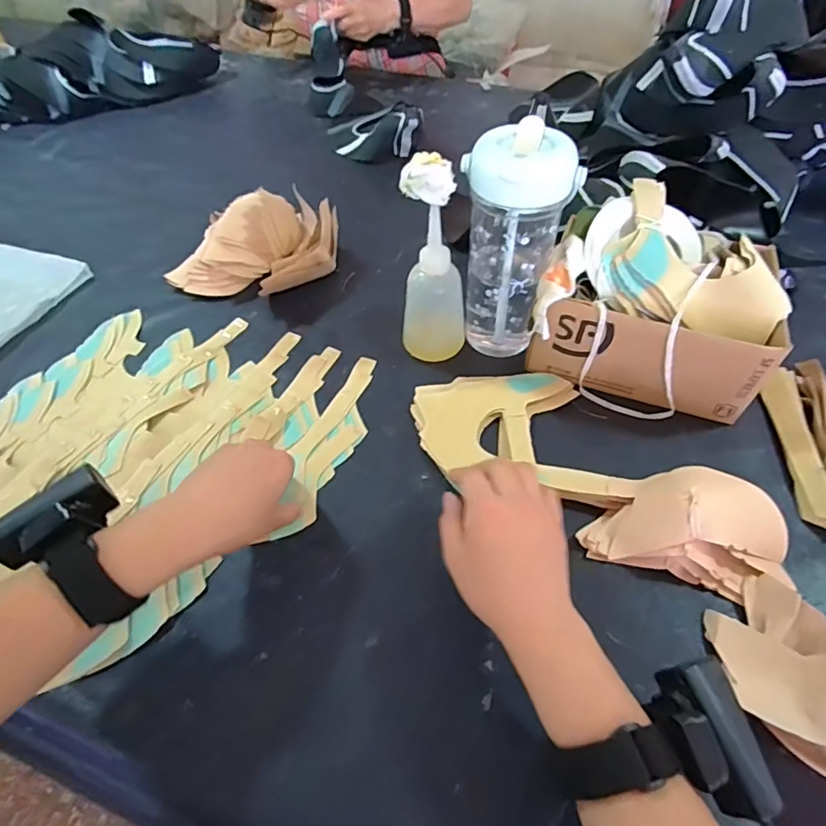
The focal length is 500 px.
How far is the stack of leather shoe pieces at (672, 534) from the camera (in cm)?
39.4
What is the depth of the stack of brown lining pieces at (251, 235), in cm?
62.9
